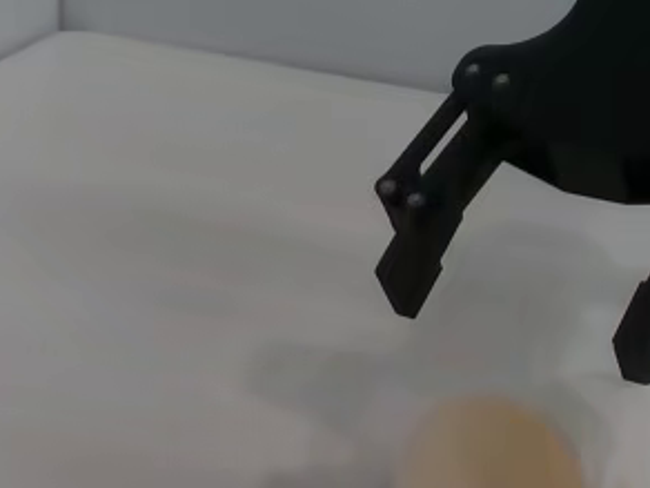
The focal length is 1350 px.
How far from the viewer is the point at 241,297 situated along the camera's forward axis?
593 mm

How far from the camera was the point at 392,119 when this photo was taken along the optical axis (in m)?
0.84

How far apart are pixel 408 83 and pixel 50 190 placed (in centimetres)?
30.0

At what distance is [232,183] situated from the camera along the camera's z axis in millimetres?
714

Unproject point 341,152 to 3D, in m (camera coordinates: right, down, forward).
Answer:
(0.009, -0.052, 0.774)

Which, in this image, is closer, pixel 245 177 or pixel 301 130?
pixel 245 177

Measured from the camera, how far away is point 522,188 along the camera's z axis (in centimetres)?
75.3

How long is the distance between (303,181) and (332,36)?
0.20 metres

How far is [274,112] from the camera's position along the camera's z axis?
0.82 metres

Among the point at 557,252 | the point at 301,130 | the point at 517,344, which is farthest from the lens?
the point at 301,130

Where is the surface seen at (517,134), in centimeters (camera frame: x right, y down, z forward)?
(5.6, -3.2, 39.8)

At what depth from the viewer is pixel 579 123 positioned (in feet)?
1.27

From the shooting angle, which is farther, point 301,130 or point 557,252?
point 301,130

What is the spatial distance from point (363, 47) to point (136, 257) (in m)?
0.32

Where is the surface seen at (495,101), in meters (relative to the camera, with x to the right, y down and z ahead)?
(0.049, -0.041, 0.400)

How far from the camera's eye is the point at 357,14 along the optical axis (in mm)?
884

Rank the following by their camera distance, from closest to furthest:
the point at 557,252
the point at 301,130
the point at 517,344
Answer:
the point at 517,344, the point at 557,252, the point at 301,130

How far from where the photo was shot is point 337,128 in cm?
80.9

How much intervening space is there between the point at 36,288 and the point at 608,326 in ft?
0.83

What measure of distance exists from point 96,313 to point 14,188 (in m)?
0.14

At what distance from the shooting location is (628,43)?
1.296 feet

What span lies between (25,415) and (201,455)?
6.7 cm
